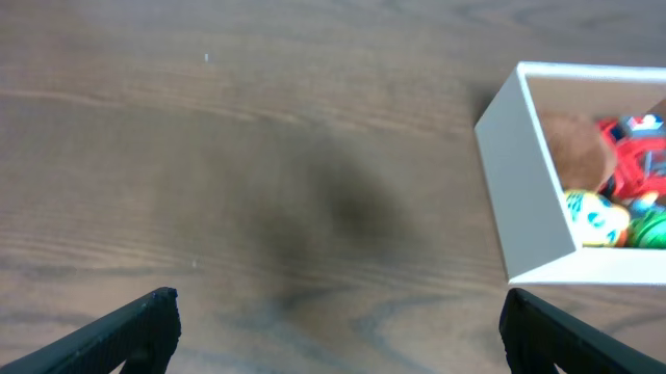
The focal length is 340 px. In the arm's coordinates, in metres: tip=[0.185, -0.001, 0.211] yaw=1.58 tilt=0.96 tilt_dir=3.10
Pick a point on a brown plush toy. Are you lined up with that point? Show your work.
Brown plush toy: at (581, 152)
Where the gripper would land if it went straight down: (316, 350)
Offset right in the image ≈ 0.229 m
Offset up in the image ≈ 0.157 m
Image right, in the arm's axes = (cos(yaw), sin(yaw)) = (cos(1.58), sin(1.58)) = (-0.009, 1.000)
Image up, in the arm's axes = (-sin(yaw), cos(yaw)) = (-1.000, -0.009)
Move = offset right · image right + offset up · image up = 0.229 · (-0.009, 1.000) + 0.157 · (-1.000, -0.009) = (-0.159, 0.228) m
Target = tip + move = (0.185, -0.001) + (-0.159, 0.228) = (0.026, 0.227) m
Distance to move = √((-0.159)² + 0.228²) = 0.278 m
Lined up (within 0.02 m)? 0.278 ≥ 0.02, so no
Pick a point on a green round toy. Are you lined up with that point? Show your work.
Green round toy: at (648, 226)
Where the gripper would land if it went straight down: (316, 350)
Offset right in the image ≈ 0.281 m
Offset up in the image ≈ 0.093 m
Image right, in the arm's axes = (cos(yaw), sin(yaw)) = (cos(1.58), sin(1.58)) = (-0.009, 1.000)
Image up, in the arm's axes = (-sin(yaw), cos(yaw)) = (-1.000, -0.009)
Move = offset right · image right + offset up · image up = 0.281 · (-0.009, 1.000) + 0.093 · (-1.000, -0.009) = (-0.096, 0.280) m
Target = tip + move = (0.185, -0.001) + (-0.096, 0.280) = (0.089, 0.279) m
Distance to move = √((-0.096)² + 0.280²) = 0.296 m
Lined up (within 0.02 m)? 0.296 ≥ 0.02, so no
